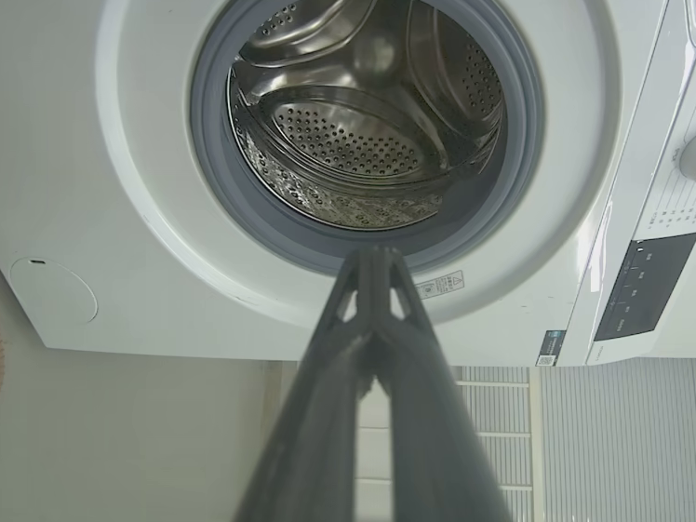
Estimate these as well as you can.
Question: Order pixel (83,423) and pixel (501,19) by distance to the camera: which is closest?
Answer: pixel (501,19)

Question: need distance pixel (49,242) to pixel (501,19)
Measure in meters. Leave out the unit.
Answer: 0.536

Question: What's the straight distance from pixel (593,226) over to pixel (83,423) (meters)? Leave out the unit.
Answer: 0.835

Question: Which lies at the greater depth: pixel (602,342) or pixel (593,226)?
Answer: pixel (602,342)

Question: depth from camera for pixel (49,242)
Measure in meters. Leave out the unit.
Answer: 0.546

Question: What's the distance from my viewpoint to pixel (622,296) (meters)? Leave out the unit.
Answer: 0.520

